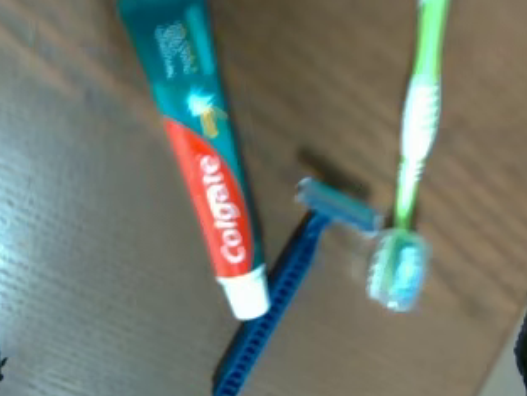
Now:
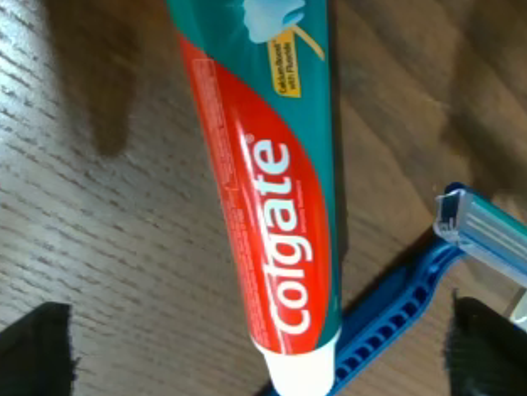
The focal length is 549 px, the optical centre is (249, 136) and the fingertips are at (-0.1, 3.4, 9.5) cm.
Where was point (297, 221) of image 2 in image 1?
[227, 195]
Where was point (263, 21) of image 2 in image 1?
[197, 106]
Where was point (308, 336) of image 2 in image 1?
[245, 263]
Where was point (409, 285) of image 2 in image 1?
[300, 245]
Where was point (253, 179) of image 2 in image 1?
[202, 176]
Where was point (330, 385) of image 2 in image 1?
[268, 308]
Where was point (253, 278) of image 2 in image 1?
[211, 232]
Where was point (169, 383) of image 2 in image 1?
[175, 337]
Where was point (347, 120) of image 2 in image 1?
[248, 155]
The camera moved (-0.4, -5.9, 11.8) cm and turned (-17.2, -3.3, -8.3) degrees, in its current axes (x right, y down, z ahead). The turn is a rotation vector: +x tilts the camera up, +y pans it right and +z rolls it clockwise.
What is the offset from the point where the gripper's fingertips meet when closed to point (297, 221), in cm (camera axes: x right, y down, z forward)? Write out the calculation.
In image 1: (227, 195)
Lens distortion: small
Without the rotation = (227, 195) rotated by (17.2, 3.3, 8.3) degrees = (262, 28)
Disparity in y = 28 - 221 = -193 px
Pixels from centre = 28 - 136 = -108 px
Depth = (focal length * move down - pixels from centre * move ahead) / disparity = (549 * (-5.9) - (-108) * 11.8) / (-193) = (-3239.1 - (-1274.4)) / (-193) = -1964.7 / (-193) = 10.2 cm
Right of the camera = (x - centre x) * depth / focal length = (297 - 249) * 10.2 / 549 = 0.9 cm
Down from the camera = (y - centre y) * depth / focal length = (221 - 136) * 10.2 / 549 = 1.6 cm
From the fingertips = (right, down, depth) - fingertips = (0.9, 1.6, 10.2) - (-0.1, 3.4, 9.5) = (1.0, -1.8, 0.7) cm
If I closed now, would that point be between the fingertips? maybe
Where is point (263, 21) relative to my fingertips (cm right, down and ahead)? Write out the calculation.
In image 1: (197, 106)
Lens distortion: small
Without the rotation = (197, 106) rotated by (17.2, 3.3, 8.3) degrees = (244, -72)
Disparity in y = -72 - 21 = -93 px
Pixels from centre = -72 - 136 = -208 px
Depth = (focal length * move down - pixels from centre * move ahead) / disparity = (549 * (-5.9) - (-208) * 11.8) / (-93) = (-3239.1 - (-2454.4)) / (-93) = -784.7 / (-93) = 8.4 cm
Right of the camera = (x - centre x) * depth / focal length = (263 - 249) * 8.4 / 549 = 0.2 cm
Down from the camera = (y - centre y) * depth / focal length = (21 - 136) * 8.4 / 549 = -1.8 cm
From the fingertips = (right, down, depth) - fingertips = (0.2, -1.8, 8.4) - (-0.1, 3.4, 9.5) = (0.3, -5.2, -1.1) cm
If I closed now, would that point be between the fingertips? no
